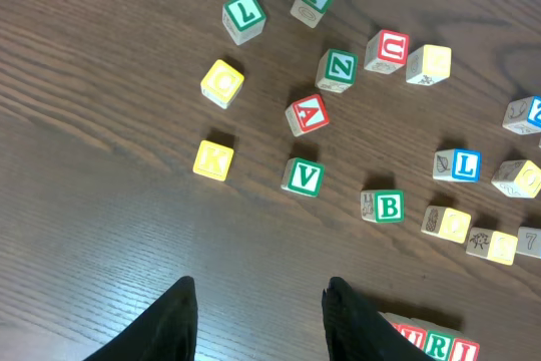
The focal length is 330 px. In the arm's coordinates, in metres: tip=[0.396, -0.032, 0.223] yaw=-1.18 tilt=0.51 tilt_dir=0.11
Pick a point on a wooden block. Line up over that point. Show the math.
Wooden block: at (339, 61)
Where the gripper would land: (220, 222)
Error right in the picture ≈ 0.107 m
Error up in the picture ≈ 0.156 m
Picture right, in the arm's axes = (cos(yaw), sin(yaw)) = (cos(-1.18), sin(-1.18)) = (0.381, -0.925)
Picture up, in the arm's axes = (-sin(yaw), cos(yaw)) = (0.925, 0.381)
Move = error right · picture right + error up · picture up = 0.107 · (0.381, -0.925) + 0.156 · (0.925, 0.381) = (0.185, -0.040) m
Goal = tip + move = (0.396, -0.032) + (0.185, -0.040) = (0.581, -0.072) m
Length of the move = √(0.185² + (-0.040)²) = 0.189 m
Lined up to begin with (within 0.02 m)? 0.189 ≥ 0.02, so no
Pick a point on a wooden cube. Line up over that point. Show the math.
Wooden cube: at (519, 179)
Where the gripper would land: (220, 222)
Error right in the picture ≈ 0.304 m
Error up in the picture ≈ 0.047 m
Picture right, in the arm's axes = (cos(yaw), sin(yaw)) = (cos(-1.18), sin(-1.18)) = (0.381, -0.925)
Picture up, in the arm's axes = (-sin(yaw), cos(yaw)) = (0.925, 0.381)
Move = error right · picture right + error up · picture up = 0.304 · (0.381, -0.925) + 0.047 · (0.925, 0.381) = (0.159, -0.263) m
Goal = tip + move = (0.396, -0.032) + (0.159, -0.263) = (0.555, -0.295) m
Length of the move = √(0.159² + (-0.263)²) = 0.307 m
Lined up to begin with (within 0.02 m)? 0.307 ≥ 0.02, so no
